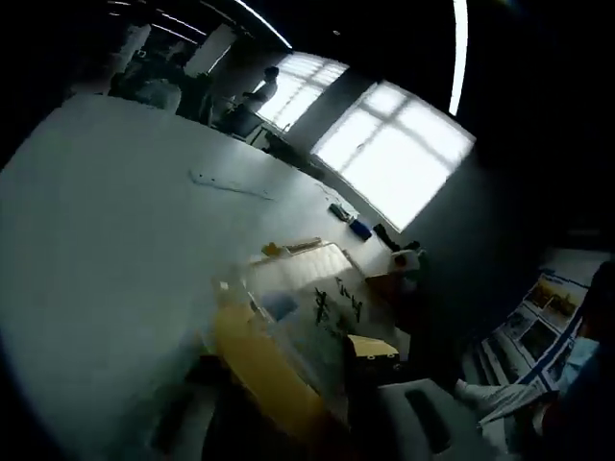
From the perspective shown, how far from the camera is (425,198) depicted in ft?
7.238

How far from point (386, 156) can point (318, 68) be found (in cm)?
257.9

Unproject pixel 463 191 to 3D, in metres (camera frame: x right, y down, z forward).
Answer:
(1.958, -0.642, 1.892)

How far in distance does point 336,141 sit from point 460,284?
105.74 inches

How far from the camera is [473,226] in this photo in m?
1.818

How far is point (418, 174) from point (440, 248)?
3.236 ft

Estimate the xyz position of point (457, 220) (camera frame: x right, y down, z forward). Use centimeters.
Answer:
(184.2, -28.0, 194.1)

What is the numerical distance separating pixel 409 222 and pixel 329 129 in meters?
1.901

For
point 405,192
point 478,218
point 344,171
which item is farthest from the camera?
point 344,171

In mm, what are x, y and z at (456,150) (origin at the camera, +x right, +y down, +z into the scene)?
(2005, -1232, 1920)

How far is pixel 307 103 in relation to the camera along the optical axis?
10.280ft

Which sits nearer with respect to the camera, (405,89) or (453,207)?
(453,207)

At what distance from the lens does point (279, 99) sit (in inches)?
139.29

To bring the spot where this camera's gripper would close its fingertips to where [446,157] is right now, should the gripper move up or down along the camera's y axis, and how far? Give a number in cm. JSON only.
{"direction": "up", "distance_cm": 118.5}

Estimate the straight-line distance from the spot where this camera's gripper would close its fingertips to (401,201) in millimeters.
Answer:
2638

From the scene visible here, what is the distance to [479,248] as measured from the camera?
175.5cm

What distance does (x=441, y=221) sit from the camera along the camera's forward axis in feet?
6.781

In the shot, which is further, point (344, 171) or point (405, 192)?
point (344, 171)

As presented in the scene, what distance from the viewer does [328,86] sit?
2.893m

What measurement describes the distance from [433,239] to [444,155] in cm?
115.1

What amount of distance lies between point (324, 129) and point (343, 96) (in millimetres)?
737

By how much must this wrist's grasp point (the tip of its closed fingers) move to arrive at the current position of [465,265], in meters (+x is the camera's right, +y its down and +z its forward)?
(1.909, 0.210, 1.734)

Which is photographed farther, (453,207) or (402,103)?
(402,103)

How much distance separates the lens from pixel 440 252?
2.059m

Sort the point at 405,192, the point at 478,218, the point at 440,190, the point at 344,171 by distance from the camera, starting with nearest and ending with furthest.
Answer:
the point at 478,218, the point at 440,190, the point at 405,192, the point at 344,171

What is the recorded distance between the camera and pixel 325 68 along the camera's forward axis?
2.938 m
